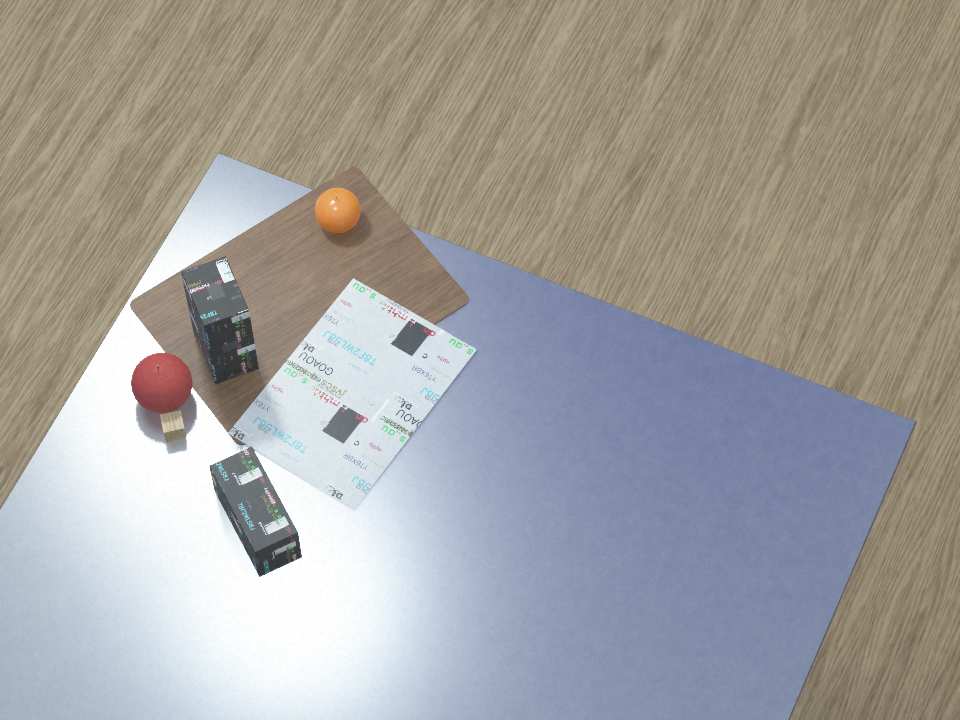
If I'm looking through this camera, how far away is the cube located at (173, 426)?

~11.6 ft

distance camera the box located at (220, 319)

~11.3 ft

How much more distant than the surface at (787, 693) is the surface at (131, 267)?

~4.3 ft

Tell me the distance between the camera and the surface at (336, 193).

~12.0 ft

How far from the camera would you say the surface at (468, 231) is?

~15.4 ft

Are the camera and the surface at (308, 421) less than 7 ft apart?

nope

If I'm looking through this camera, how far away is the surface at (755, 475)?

~11.5 ft

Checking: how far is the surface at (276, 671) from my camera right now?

~11.1 ft

